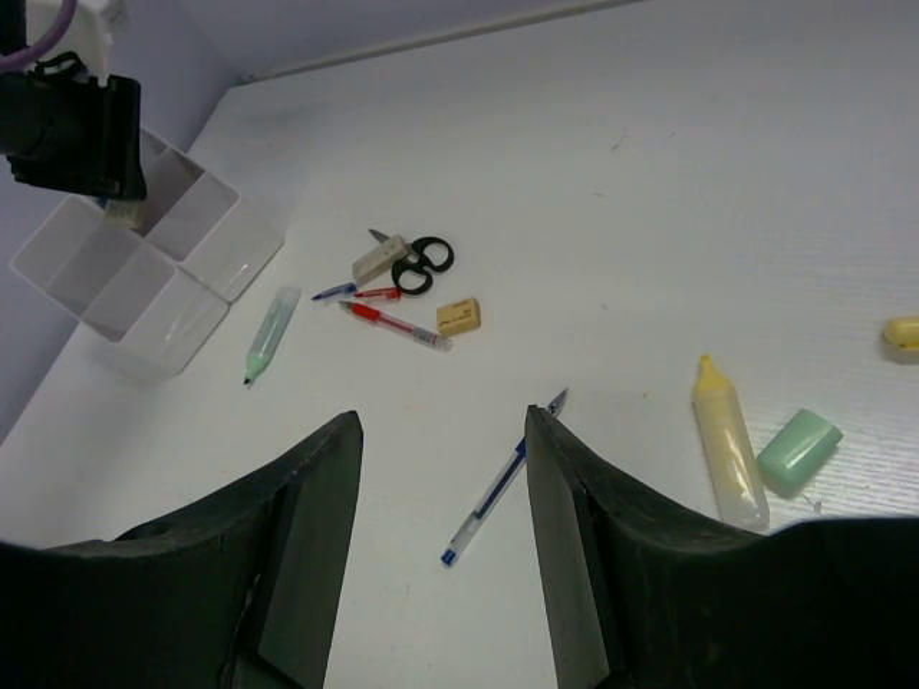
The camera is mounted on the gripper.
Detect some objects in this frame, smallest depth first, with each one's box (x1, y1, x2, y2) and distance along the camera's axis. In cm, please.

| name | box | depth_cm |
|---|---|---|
| green eraser | [758, 409, 843, 497] | 29.4 |
| yellow plastic object | [692, 355, 770, 531] | 30.0 |
| blue pen | [441, 389, 569, 567] | 36.6 |
| small tan block | [437, 299, 481, 337] | 43.8 |
| red pen | [339, 301, 452, 352] | 45.9 |
| red pen | [355, 287, 402, 301] | 49.5 |
| black scissors | [369, 230, 454, 296] | 49.9 |
| white eraser | [352, 235, 409, 286] | 50.8 |
| white compartment organizer | [11, 197, 228, 376] | 53.3 |
| green marker | [244, 286, 302, 386] | 54.3 |
| white compartment organizer | [138, 131, 283, 303] | 56.9 |

